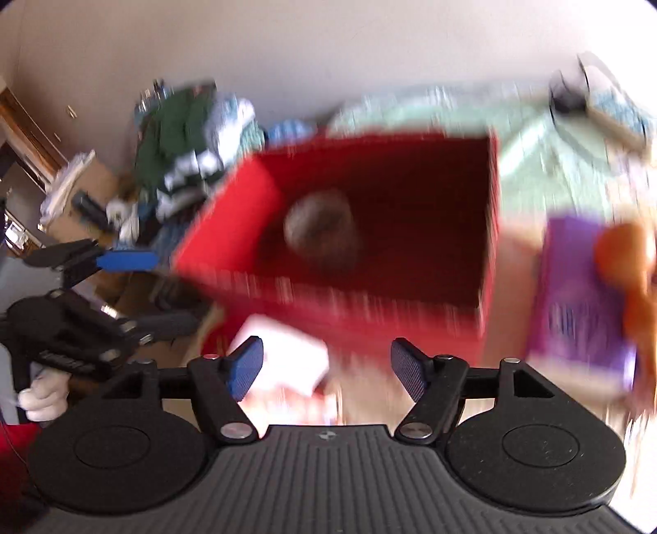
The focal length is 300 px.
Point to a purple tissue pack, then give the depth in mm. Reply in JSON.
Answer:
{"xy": [575, 296], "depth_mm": 179}

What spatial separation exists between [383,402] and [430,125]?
0.445 metres

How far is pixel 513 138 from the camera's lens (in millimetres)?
382

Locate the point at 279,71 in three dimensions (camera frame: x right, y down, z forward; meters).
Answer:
(-0.116, -0.467, 0.620)

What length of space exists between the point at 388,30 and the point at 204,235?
507 mm

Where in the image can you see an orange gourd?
[624, 255]

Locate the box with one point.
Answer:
[410,311]

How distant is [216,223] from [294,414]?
0.224 metres

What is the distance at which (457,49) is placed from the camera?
428 mm

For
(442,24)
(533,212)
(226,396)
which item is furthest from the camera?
(442,24)

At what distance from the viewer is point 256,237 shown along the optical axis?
39.0 centimetres

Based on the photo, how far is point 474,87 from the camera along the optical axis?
475mm

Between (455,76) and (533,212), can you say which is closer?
(533,212)

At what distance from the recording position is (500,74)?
429 millimetres

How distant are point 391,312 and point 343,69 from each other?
0.602 metres

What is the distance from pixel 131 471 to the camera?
0.114 feet

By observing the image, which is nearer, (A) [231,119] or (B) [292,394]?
(B) [292,394]

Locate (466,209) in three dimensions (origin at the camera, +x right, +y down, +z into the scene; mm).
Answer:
(153, -64, 312)

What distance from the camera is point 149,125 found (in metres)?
0.471

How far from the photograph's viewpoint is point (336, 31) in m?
0.489
